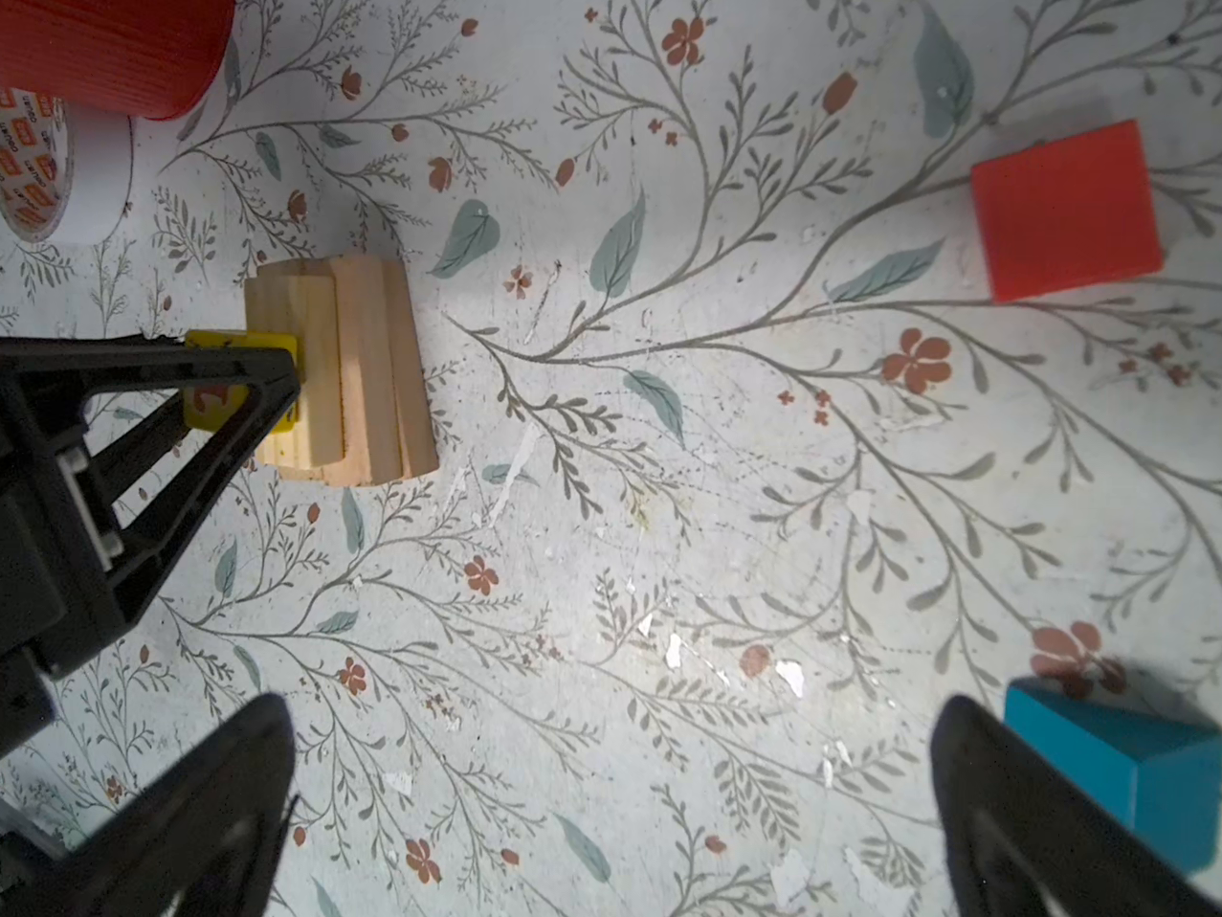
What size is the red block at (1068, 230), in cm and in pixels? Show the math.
Real size: about 3.0 cm
Opposite edges: (1050, 142), (1080, 288)
Size in pixels = sqrt((1080 - 1050)^2 + (288 - 142)^2) = 149 px
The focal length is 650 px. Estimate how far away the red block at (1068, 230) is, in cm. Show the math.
Distance from the camera = focal length * real size / size in pixels = 650 * 3.0 / 149 = 13.1 cm
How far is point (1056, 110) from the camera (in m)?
0.15
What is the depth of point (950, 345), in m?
0.16
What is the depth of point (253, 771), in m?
0.08
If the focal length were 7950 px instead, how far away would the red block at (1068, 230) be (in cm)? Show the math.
Distance from the camera = focal length * real size / size in pixels = 7950 * 3.0 / 149 = 160.1 cm
